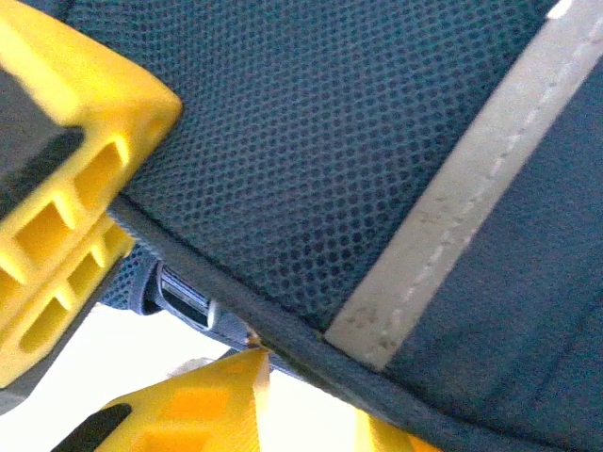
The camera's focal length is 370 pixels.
Figure out the distance from the fingertips to the navy fabric near [501, 352].
5.1 cm
